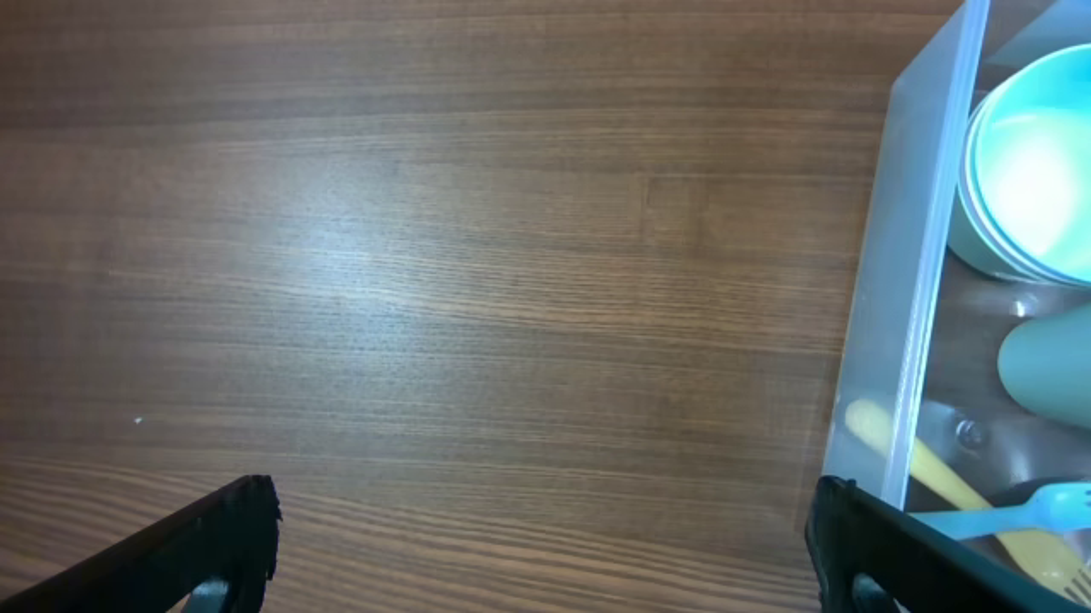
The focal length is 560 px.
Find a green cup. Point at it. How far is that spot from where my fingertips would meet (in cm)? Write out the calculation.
Where the fingertips would meet: pixel (541, 503), depth ~ 9.5 cm
Green cup: pixel (1044, 365), depth ~ 27.8 cm
Forward = object depth - fingertip depth = 27.8 - 9.5 = 18.3 cm
Right of the fingertips ~ 25.3 cm
Down from the fingertips ~ -0.4 cm
Straight-line distance = sqrt(forward**2 + right**2 + down**2) = sqrt(18.3**2 + 25.3**2 + (-0.4)**2) = 31.2 cm
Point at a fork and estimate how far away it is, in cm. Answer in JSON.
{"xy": [1040, 552], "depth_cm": 29.6}
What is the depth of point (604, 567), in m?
0.33
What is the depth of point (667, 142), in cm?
35.4
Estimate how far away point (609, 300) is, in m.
0.35
